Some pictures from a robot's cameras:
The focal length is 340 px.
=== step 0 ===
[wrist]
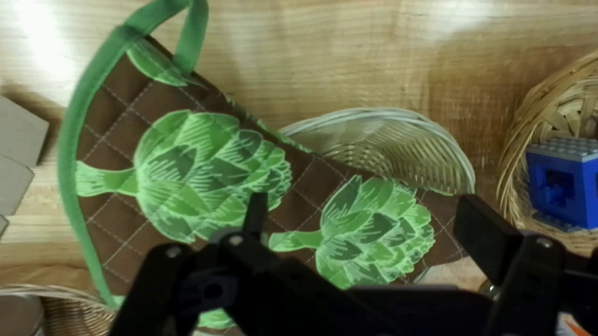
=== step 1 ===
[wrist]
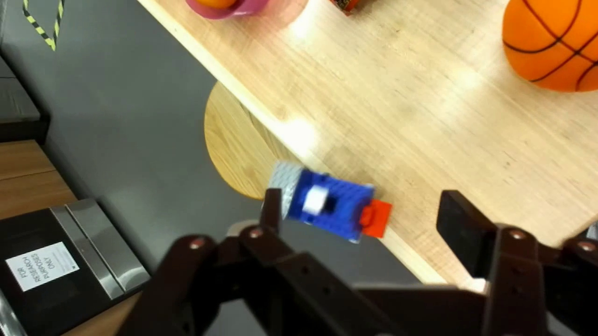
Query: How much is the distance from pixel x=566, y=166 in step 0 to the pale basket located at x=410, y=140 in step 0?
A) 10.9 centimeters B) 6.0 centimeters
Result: A)
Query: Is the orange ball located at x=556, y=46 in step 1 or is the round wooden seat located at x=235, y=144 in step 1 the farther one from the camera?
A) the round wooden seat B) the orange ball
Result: A)
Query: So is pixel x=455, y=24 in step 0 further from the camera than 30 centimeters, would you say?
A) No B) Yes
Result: A)
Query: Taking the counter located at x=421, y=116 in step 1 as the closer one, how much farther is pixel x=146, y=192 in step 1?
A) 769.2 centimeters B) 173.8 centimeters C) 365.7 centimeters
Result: B)
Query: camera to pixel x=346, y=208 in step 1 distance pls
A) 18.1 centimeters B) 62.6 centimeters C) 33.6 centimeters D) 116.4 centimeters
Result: C)
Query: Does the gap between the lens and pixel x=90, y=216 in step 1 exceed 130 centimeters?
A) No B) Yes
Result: B)
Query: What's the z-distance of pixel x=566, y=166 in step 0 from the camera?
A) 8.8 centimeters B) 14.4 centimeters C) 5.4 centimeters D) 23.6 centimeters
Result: D)
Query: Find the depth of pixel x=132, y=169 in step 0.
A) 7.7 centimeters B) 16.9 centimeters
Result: B)
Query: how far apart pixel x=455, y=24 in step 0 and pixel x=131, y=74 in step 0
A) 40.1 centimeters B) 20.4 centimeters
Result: B)
